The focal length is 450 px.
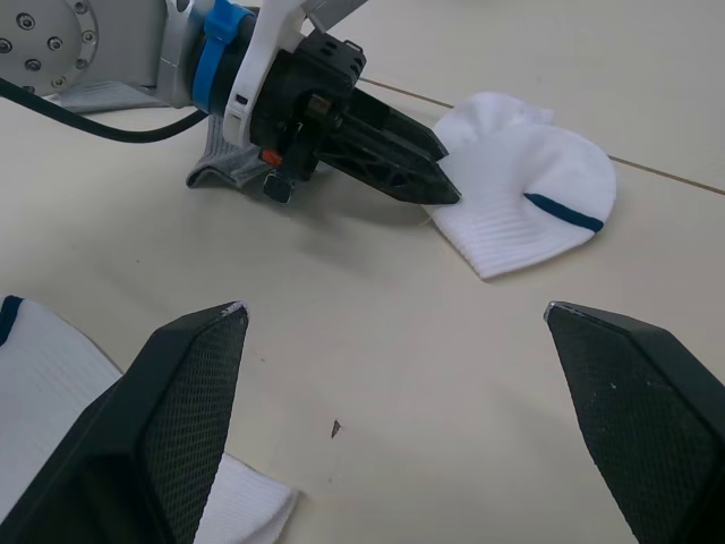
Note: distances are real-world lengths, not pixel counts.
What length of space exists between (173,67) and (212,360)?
0.593 ft

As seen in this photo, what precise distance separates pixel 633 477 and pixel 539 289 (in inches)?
5.95

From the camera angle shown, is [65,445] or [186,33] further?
[186,33]

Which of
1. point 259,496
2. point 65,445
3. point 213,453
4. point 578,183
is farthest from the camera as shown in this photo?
point 578,183

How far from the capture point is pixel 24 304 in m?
0.239

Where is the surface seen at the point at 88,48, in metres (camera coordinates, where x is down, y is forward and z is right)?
(-0.095, 0.189, -0.118)

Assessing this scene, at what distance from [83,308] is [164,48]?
0.141m

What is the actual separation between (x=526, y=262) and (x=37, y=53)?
235 mm

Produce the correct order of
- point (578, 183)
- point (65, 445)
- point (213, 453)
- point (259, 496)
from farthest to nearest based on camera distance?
point (578, 183) > point (259, 496) > point (213, 453) > point (65, 445)

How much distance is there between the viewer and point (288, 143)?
21.4cm

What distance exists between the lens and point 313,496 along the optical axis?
166mm

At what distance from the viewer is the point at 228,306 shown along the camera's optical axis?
0.098 metres

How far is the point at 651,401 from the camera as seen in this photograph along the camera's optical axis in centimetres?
6.7

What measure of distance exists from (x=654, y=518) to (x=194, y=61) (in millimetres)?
234

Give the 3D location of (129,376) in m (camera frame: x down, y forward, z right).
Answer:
(0.016, 0.066, -0.035)

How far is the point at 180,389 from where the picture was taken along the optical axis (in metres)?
0.067

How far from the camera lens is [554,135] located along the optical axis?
0.279 metres

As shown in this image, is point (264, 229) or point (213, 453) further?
point (264, 229)

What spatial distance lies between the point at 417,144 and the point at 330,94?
60 mm

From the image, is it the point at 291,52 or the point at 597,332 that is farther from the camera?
the point at 291,52

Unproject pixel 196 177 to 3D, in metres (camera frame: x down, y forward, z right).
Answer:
(-0.060, 0.289, -0.108)

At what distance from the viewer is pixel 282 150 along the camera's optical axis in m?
0.217

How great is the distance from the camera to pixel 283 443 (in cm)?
18.0
